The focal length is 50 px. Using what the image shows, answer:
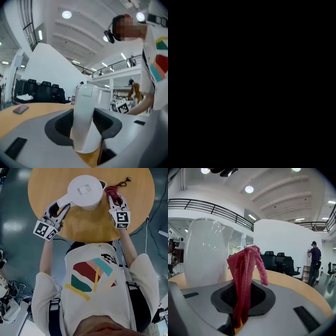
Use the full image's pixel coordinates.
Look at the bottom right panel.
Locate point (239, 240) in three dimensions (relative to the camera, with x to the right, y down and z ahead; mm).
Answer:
(-1366, -1225, 5146)

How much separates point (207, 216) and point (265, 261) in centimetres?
322.5

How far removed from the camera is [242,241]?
2499mm

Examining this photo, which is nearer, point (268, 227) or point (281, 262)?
point (281, 262)

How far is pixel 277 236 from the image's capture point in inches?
103.80

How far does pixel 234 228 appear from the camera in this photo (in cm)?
263.2

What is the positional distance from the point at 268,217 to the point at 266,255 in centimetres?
657.9

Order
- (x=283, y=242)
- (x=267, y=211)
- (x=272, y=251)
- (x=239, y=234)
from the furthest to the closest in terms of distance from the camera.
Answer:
(x=267, y=211)
(x=239, y=234)
(x=283, y=242)
(x=272, y=251)

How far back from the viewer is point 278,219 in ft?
19.658

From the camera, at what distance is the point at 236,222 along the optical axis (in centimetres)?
289.5

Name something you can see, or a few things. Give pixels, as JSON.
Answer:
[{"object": "kettle wall", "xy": [205, 253]}, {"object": "cloth", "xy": [245, 276]}]

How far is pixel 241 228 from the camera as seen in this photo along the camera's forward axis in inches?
116.73

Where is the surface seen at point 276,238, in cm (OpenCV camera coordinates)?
(135.3, -77.5, 267.3)

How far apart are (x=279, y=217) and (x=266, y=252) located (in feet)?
21.867

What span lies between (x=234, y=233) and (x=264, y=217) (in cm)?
457.4

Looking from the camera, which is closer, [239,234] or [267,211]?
[239,234]

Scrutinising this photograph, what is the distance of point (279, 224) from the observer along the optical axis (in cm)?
256.5

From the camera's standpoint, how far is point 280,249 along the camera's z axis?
247.1 cm
